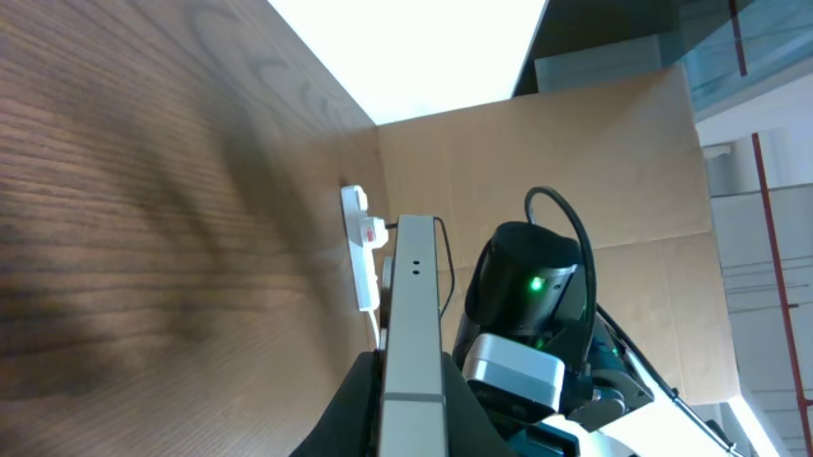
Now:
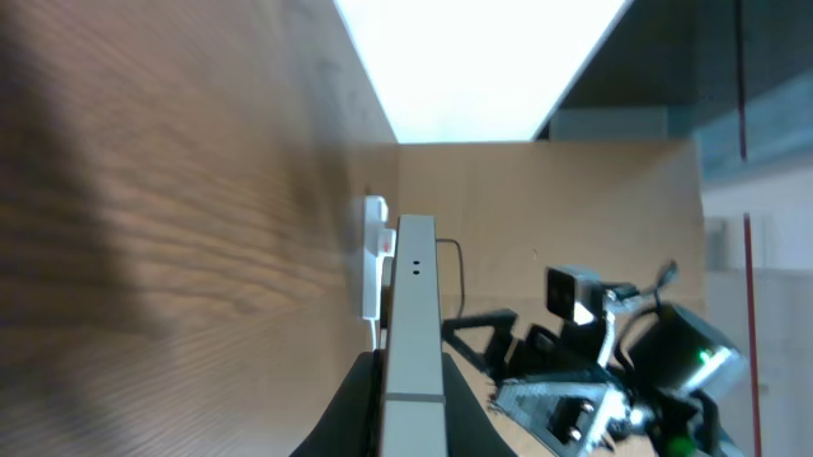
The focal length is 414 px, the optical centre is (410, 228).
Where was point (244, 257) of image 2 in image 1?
[189, 283]
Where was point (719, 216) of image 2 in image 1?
[725, 140]
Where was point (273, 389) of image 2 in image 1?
[254, 405]
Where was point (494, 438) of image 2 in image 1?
on the gripper
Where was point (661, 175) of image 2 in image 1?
[649, 111]
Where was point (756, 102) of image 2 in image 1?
[748, 10]
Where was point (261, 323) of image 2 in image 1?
[225, 344]
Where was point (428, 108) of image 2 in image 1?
[395, 84]
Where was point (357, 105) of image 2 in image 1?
[313, 97]
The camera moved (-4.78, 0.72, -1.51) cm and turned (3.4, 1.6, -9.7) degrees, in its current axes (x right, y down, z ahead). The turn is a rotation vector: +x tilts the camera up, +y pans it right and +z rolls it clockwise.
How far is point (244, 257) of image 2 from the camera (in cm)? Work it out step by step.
Same point in image 1: (189, 283)
Lens distortion: small
Corrected for the turn = (189, 283) rotated by (-3.4, -1.6, 9.7) degrees = (164, 269)
Disparity in x = 164 - 244 = -80 px
Pixels from centre = 164 - 410 = -246 px
Depth = (focal length · move right - pixels from centre · move ahead) / disparity = (414 · (-4.78) - (-246) · (-1.51)) / (-80) = (-1978.92 - 371.46) / (-80) = -2350.38 / (-80) = 29.4 cm
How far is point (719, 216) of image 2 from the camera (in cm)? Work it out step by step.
Same point in image 1: (725, 140)
Lens distortion: small
Corrected for the turn = (725, 140) rotated by (-3.4, -1.6, 9.7) degrees = (713, 218)
Disparity in x = 713 - 719 = -6 px, too small to triangulate
Estimated depth ≈ 297.7 cm
